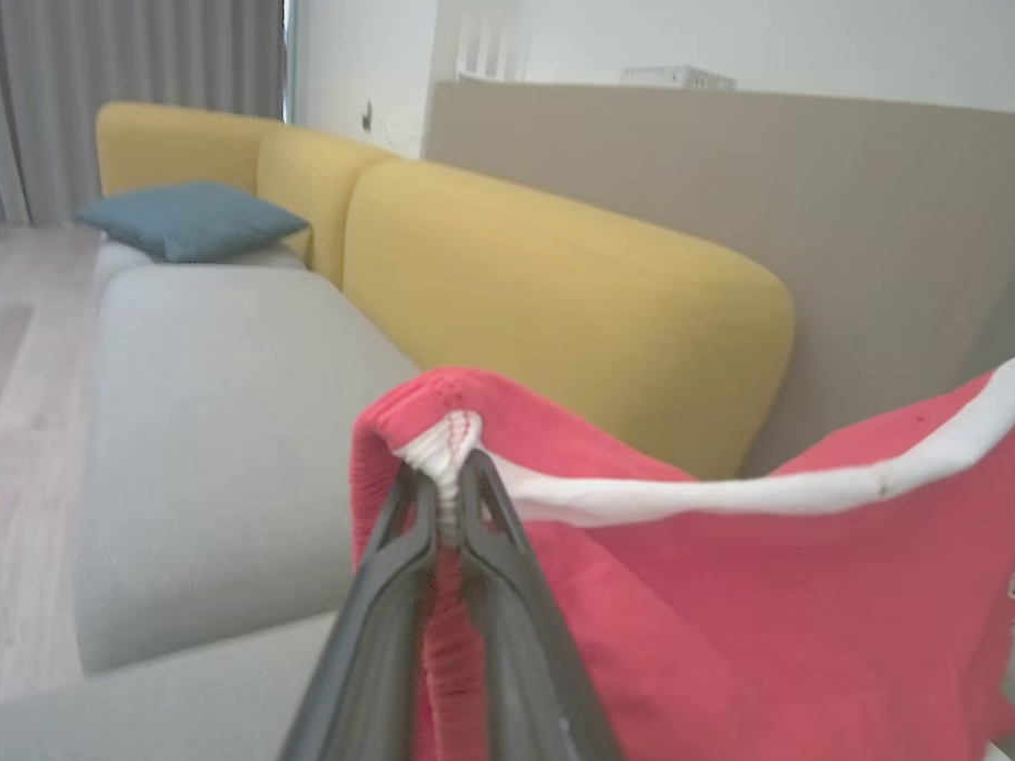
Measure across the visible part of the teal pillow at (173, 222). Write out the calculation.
True span ≈ 62.5 cm
Edge pixels: (81, 222), (307, 222)
Apparent span = 307 - 81 = 226 px
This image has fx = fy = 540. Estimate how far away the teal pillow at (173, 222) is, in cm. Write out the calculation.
Depth = focal length * true span / apparent span = 540 * 62.5 / 226 = 149.3 cm
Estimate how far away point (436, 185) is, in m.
1.145
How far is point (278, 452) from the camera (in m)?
0.684
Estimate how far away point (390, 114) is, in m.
1.898
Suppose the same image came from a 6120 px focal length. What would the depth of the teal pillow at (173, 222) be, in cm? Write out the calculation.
Depth = focal length * true span / apparent span = 6120 * 62.5 / 226 = 1692.5 cm
